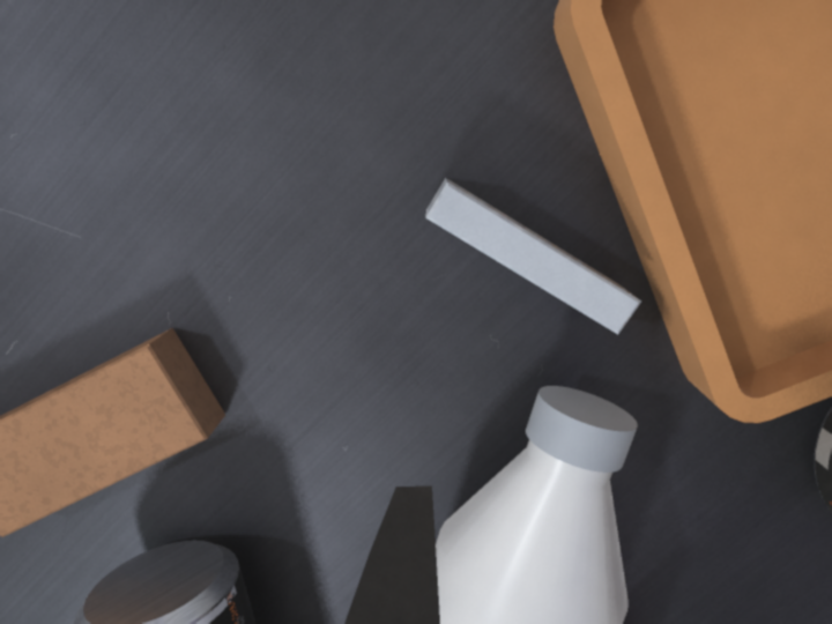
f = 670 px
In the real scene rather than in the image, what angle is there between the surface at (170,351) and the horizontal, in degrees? 90°
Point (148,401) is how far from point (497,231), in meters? 0.122 metres
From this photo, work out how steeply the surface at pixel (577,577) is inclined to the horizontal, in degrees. 29°
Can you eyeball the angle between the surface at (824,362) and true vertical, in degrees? 0°
